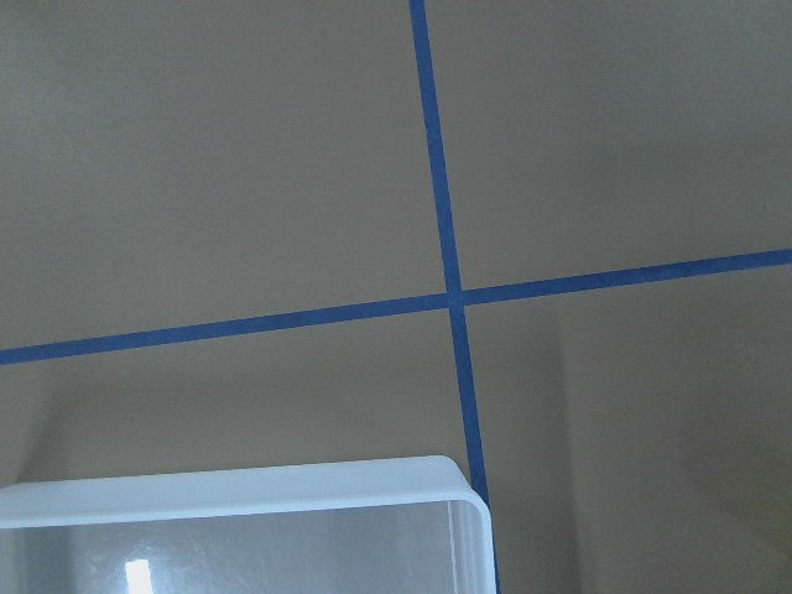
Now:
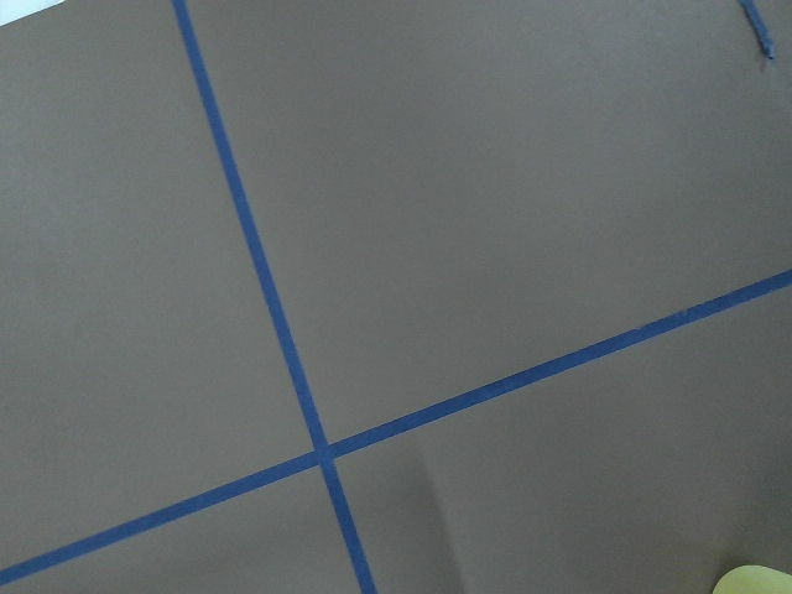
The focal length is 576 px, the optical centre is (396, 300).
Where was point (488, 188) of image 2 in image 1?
[698, 57]
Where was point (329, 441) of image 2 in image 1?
[464, 287]
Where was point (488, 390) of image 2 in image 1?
[642, 273]
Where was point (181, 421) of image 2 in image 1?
[312, 230]
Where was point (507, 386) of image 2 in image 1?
[664, 274]
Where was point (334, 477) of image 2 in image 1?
[462, 323]
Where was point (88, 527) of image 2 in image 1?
[196, 316]
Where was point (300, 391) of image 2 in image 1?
[444, 228]
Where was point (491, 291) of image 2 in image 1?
[673, 170]
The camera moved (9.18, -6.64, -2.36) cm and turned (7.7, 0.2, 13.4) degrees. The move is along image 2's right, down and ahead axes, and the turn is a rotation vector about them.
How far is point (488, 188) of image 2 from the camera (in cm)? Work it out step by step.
In image 1: (698, 57)
Lens distortion: small
Corrected for the turn = (698, 57) rotated by (-7.7, -0.2, -13.4) degrees = (627, 85)
Disparity in x = 627 - 488 = 139 px
Pixels from centre = 627 - 396 = 231 px
Depth = (focal length * move right - pixels from centre * move ahead) / disparity = (576 * 9.18 - 231 * (-2.36)) / 139 = (5287.68 - (-545.16)) / 139 = 5832.84 / 139 = 42.0 cm
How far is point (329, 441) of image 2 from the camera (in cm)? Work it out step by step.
In image 1: (464, 287)
Lens distortion: small
Corrected for the turn = (464, 287) rotated by (-7.7, -0.2, -13.4) degrees = (466, 349)
Disparity in x = 466 - 329 = 137 px
Pixels from centre = 466 - 396 = 70 px
Depth = (focal length * move right - pixels from centre * move ahead) / disparity = (576 * 9.18 - 70 * (-2.36)) / 137 = (5287.68 - (-165.2)) / 137 = 5452.88 / 137 = 39.8 cm
